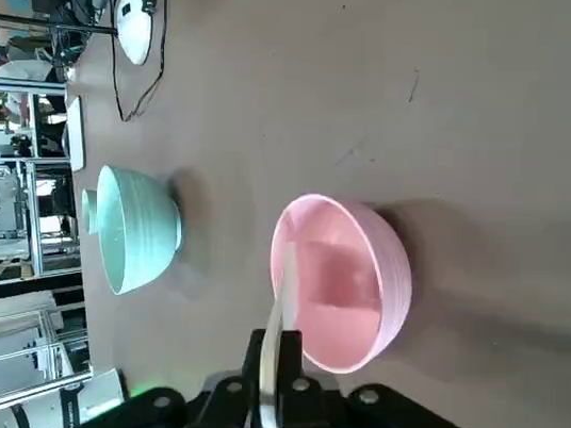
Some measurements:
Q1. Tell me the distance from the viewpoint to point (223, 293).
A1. about 21.6 inches

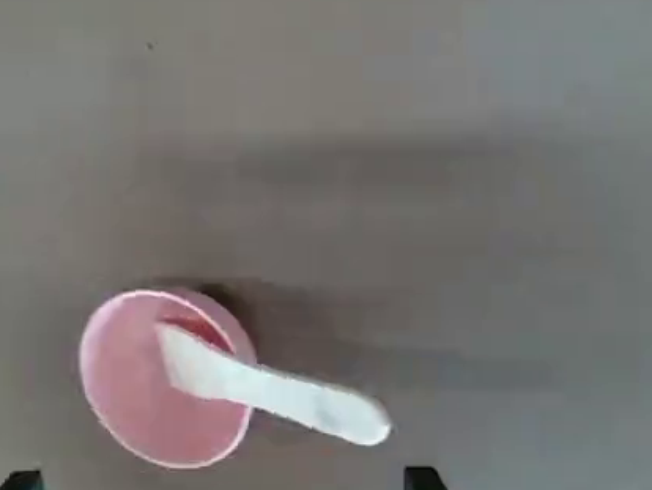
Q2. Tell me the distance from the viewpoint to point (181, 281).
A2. about 16.3 inches

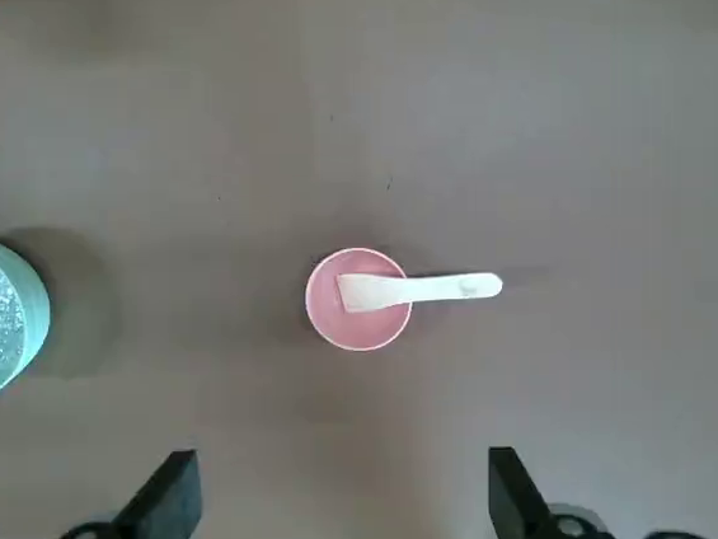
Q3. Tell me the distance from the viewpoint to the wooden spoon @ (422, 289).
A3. about 21.0 inches

